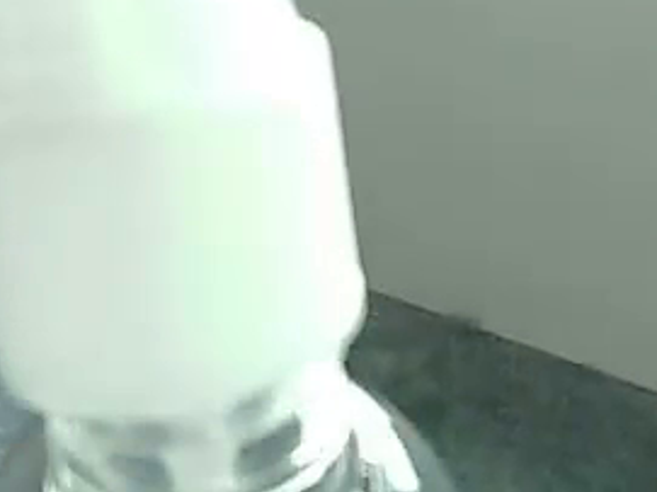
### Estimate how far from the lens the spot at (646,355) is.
23.7 inches

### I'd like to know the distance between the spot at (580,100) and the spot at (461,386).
7.0 inches

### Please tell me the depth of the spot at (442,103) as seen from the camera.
25.7 inches

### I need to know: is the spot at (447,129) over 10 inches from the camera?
yes

